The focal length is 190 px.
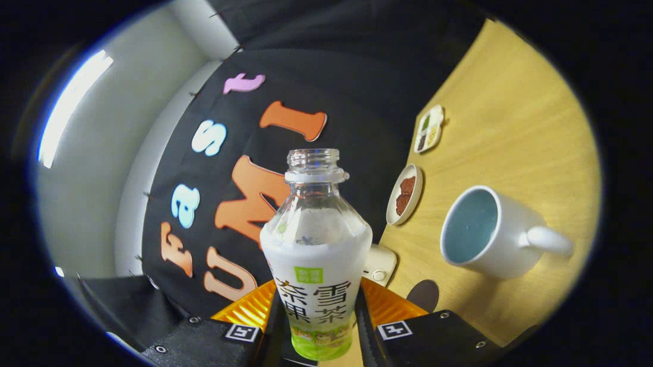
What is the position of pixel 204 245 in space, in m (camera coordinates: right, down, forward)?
(-0.571, 0.322, 0.737)

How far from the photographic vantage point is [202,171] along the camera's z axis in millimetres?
814

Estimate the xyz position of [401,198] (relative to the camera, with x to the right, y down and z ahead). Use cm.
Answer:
(22.5, 5.0, 55.4)

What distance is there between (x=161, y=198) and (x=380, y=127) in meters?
1.27

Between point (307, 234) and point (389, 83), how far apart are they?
96.2 cm

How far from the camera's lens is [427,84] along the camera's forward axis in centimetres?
77.4

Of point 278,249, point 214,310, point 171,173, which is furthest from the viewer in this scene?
point 171,173

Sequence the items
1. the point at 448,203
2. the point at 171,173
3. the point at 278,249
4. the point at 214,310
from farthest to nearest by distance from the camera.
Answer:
the point at 171,173, the point at 214,310, the point at 448,203, the point at 278,249

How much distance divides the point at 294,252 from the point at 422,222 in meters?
0.37

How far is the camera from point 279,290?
9.6 centimetres

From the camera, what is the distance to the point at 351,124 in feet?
2.48

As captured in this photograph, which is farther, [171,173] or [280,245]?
[171,173]

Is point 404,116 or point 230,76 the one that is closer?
point 404,116

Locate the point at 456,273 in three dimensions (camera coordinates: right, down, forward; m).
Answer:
(0.165, 0.124, 0.177)

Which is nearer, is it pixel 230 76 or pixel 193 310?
pixel 193 310

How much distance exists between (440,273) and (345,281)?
216mm

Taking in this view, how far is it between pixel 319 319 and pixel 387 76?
1.05 m

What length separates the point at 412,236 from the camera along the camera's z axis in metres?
0.38

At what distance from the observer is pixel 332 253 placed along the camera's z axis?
0.08 meters

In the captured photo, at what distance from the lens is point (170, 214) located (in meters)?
0.82

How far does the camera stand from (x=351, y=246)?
0.08 metres

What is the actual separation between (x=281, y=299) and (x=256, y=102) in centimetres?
98.7

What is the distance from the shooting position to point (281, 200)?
70.6 centimetres
